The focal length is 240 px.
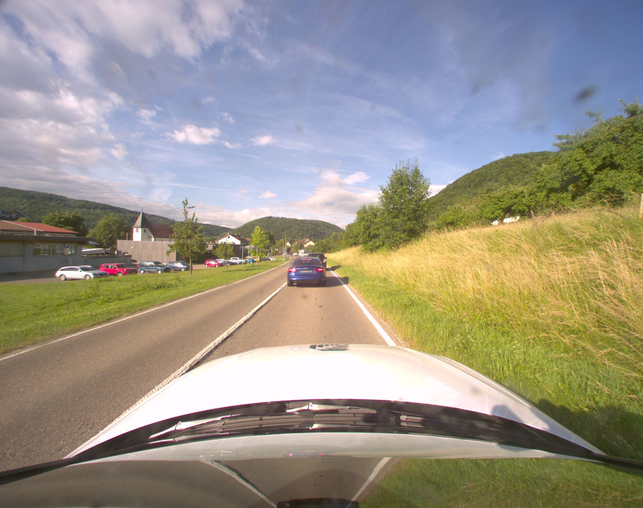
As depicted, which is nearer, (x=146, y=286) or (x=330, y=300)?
(x=330, y=300)

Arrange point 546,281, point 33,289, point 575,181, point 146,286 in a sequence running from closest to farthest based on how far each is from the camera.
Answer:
point 546,281 < point 146,286 < point 33,289 < point 575,181

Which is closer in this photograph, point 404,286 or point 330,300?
point 330,300

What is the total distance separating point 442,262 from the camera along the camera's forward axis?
9516 mm

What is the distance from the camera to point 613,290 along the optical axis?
3369 mm

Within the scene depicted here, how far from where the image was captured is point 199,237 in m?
23.2

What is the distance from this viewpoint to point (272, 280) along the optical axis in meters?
13.8

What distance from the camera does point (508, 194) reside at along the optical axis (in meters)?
27.0

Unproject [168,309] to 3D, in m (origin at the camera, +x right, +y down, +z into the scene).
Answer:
(-4.37, 1.56, 6.66)

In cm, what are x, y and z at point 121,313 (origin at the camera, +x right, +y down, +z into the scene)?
(-533, 156, 625)

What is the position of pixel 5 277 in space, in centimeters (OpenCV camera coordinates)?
(-3590, 278, 2693)

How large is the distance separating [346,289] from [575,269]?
6.99m

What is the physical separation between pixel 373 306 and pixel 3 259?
4643 centimetres

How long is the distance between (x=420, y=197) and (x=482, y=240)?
10.0m

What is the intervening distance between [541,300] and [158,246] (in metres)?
65.8

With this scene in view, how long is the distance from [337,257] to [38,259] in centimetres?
4102

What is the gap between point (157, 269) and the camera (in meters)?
33.9

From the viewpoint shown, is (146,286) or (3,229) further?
(3,229)

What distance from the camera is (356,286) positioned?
10.5m

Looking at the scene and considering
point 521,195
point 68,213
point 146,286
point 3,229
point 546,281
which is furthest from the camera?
point 68,213

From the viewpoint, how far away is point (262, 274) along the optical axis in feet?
61.8

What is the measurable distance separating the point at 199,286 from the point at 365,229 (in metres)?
19.6

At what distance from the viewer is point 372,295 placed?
8289 millimetres
